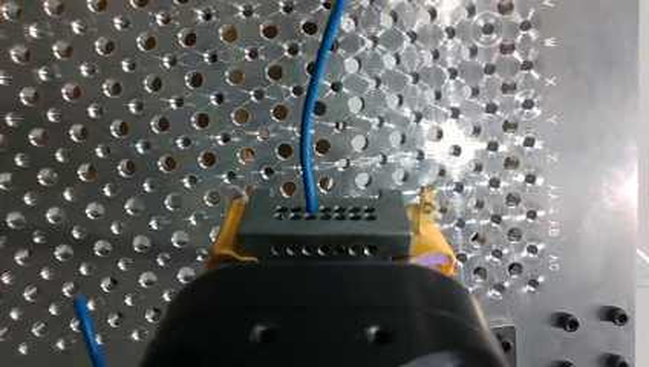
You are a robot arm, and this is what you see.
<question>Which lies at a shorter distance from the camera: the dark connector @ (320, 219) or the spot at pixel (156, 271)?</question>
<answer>the dark connector @ (320, 219)</answer>
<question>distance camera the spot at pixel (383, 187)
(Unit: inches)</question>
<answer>approximately 10 in</answer>
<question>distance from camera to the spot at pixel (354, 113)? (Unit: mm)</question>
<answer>approximately 244 mm</answer>
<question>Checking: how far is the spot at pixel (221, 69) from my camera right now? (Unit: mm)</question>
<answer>approximately 236 mm</answer>
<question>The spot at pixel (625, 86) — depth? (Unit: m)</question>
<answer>approximately 0.25 m</answer>
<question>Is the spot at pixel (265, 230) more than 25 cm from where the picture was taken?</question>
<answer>nope</answer>
